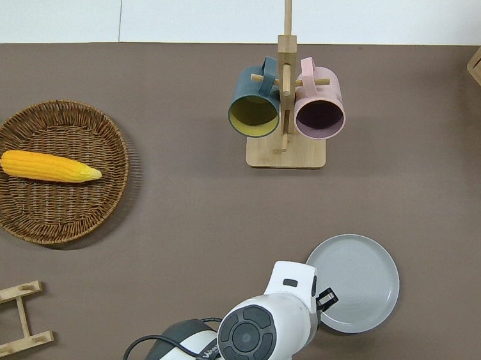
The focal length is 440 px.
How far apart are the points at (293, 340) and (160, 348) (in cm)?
16.8
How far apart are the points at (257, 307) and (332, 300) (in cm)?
25.8
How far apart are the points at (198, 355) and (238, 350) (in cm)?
8.4
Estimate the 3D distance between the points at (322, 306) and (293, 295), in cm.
11.2
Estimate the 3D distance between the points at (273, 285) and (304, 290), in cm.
4.8
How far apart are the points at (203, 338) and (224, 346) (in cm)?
8.3
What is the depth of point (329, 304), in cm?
75.4
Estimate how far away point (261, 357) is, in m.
0.492
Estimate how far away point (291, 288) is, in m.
0.641
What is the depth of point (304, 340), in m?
0.605
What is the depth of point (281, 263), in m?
0.662
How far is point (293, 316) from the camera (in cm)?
55.2
